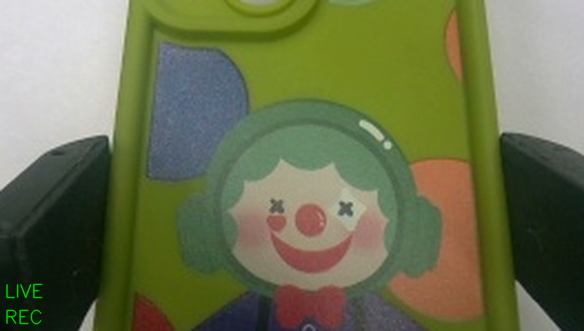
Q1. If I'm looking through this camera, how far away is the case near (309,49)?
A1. 0.090 metres.

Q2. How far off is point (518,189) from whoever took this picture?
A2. Close to 0.083 metres.

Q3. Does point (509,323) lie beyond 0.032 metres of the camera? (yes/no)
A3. Yes.

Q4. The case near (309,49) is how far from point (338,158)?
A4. Just about 0.022 metres.

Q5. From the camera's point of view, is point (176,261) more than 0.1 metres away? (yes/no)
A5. No.

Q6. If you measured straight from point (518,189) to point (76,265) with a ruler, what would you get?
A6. I get 0.073 metres.

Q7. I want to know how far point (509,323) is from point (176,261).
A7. About 0.054 metres, straight-line.

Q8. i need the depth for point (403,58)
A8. I'd say 0.090 metres.

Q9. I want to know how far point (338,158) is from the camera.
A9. Somewhere near 0.085 metres.

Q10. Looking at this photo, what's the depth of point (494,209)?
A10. The depth is 0.083 metres.

